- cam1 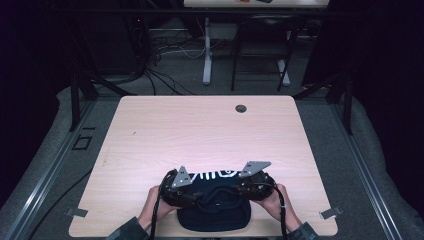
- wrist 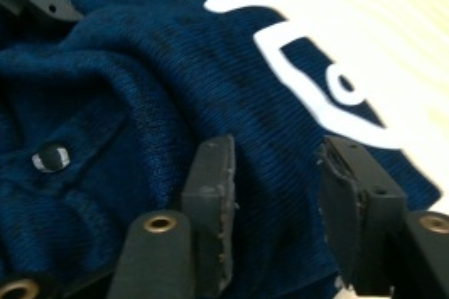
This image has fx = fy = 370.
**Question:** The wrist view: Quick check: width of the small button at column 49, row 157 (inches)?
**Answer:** About 0.6 inches, judging by the image.

